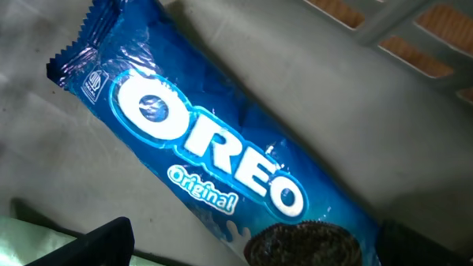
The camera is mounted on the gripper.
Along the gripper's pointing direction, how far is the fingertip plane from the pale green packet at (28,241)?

0.018 meters.

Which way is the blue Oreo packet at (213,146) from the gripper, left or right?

That's left.

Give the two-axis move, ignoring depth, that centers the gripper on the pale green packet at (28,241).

0.108 meters left and 0.025 meters down, roughly.

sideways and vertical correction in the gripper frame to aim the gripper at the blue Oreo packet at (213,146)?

Move 0.015 meters left and 0.026 meters up.

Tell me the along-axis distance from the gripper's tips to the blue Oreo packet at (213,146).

That'd be 0.020 meters.

